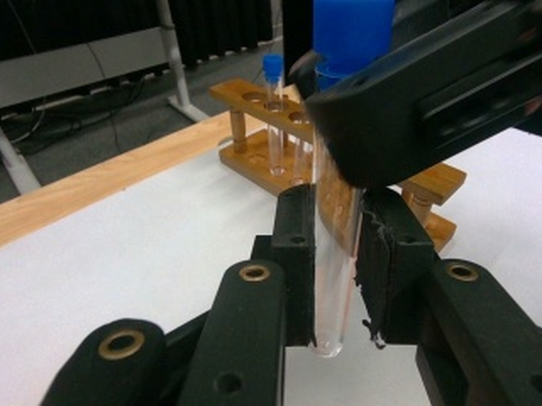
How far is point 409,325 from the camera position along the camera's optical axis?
0.078m

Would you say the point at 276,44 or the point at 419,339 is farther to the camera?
the point at 276,44

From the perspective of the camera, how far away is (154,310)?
0.893 feet

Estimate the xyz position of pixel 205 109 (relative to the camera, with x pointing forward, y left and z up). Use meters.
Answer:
(1.908, 0.327, 0.479)

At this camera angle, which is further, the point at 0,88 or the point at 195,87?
the point at 195,87

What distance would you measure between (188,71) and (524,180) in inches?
86.73

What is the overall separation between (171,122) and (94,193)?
1490 millimetres

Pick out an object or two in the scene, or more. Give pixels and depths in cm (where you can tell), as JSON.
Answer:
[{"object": "clear test tube", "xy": [332, 279]}, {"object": "wooden rack", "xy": [282, 161], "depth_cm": 36.2}, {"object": "blue-capped tube", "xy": [273, 71], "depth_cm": 30.1}]

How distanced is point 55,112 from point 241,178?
1.909 metres

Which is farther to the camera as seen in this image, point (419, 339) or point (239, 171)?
point (239, 171)

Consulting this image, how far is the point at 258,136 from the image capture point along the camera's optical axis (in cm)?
42.2

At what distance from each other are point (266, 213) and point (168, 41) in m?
1.555

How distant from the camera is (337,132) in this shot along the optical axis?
74mm

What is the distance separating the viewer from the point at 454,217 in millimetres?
325

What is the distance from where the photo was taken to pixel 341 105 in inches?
2.73

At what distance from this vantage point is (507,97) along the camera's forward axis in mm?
68

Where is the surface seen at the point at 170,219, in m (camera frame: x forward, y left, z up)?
(0.347, 0.092, -0.015)

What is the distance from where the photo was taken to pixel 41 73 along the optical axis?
1.463 m
